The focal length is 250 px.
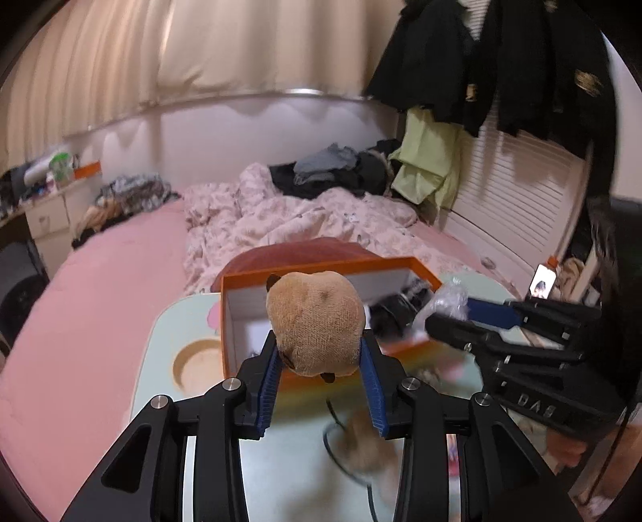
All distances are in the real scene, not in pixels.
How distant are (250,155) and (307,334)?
135.1 centimetres

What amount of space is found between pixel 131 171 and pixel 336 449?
5.130 ft

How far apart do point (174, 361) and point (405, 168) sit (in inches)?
47.44

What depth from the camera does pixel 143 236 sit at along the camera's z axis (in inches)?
33.27

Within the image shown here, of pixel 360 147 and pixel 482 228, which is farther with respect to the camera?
pixel 360 147

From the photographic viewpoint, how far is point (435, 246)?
3.085 feet

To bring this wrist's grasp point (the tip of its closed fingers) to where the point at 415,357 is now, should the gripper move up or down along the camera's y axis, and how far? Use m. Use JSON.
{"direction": "down", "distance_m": 0.042}

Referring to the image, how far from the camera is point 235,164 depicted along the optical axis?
1.21 m

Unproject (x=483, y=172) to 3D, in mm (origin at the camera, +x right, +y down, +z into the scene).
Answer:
(681, -419, 811)

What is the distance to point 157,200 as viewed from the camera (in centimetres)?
107.8

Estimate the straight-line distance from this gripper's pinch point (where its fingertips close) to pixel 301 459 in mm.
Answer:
122

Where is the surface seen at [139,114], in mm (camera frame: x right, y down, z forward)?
(-988, -868, 866)

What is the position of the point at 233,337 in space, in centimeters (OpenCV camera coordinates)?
(-9.3, 6.9, 24.6)

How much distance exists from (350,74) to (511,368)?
4.821ft

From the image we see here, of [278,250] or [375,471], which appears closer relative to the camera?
[375,471]

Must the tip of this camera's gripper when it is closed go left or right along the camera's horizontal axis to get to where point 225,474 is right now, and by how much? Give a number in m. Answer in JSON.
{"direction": "left", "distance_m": 0.021}

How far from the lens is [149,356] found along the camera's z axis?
22.0 cm

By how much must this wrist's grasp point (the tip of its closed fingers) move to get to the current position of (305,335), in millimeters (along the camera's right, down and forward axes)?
(-6, -9, -31)

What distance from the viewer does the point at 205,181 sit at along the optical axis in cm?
121.3

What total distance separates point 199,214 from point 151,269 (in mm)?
333

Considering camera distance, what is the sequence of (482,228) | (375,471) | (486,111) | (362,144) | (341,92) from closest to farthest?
(375,471)
(486,111)
(482,228)
(341,92)
(362,144)

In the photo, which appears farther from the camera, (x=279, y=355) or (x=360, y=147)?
(x=360, y=147)

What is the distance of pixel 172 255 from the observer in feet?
2.40

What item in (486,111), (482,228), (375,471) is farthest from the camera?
(482,228)

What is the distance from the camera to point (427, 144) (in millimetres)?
914

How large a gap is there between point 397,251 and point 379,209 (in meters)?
0.33

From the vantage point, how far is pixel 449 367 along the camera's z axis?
24.4 centimetres
